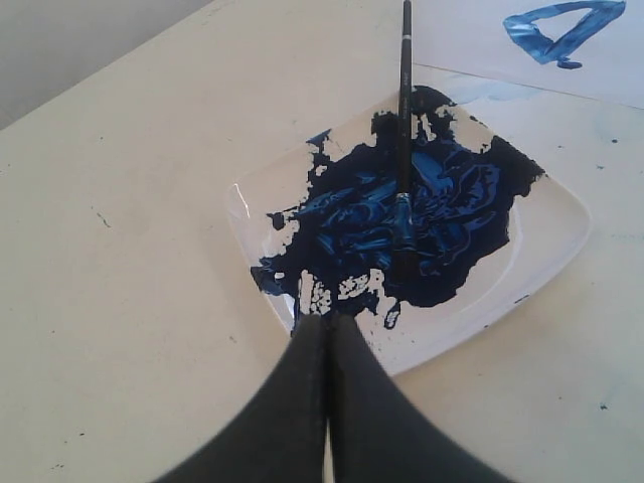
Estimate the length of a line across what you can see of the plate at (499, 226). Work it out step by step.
Physical size ~ 24.0 cm
Edge pixels: (270, 304), (531, 160)
Size in pixels = sqrt((531 - 270)**2 + (304 - 160)**2) = 298 px
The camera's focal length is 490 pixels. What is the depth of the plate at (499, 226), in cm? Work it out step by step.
Depth = focal length * physical size / size in pixels = 490 * 24.0 / 298 = 39.5 cm
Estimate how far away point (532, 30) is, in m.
0.536
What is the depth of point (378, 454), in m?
0.065
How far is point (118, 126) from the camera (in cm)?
58.7
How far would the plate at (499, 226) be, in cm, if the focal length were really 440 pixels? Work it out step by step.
Depth = focal length * physical size / size in pixels = 440 * 24.0 / 298 = 35.4 cm
